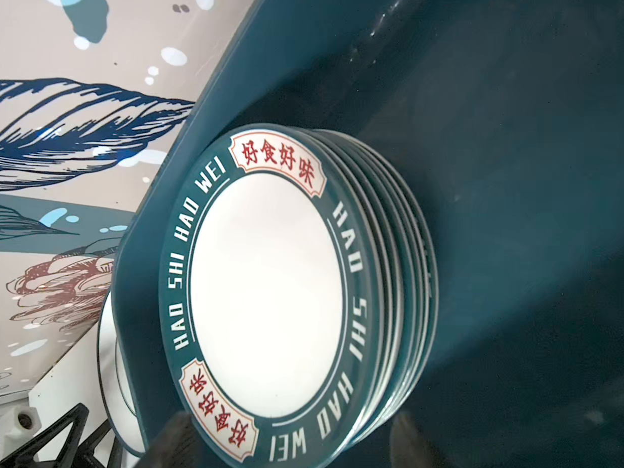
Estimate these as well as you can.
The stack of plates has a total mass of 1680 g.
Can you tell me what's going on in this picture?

A stack of round, white-centred plates with lettered teal rims sits on a dark teal surface, near a wall with a leafy and floral pattern.

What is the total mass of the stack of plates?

The stack of plates has a total mass of 1680 g.

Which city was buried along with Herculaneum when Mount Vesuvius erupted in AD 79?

Pompeii was buried in that eruption.

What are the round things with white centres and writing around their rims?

They are a stack of plates.

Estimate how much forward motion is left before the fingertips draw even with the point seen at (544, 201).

~81 mm

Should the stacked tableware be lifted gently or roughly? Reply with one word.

Gently

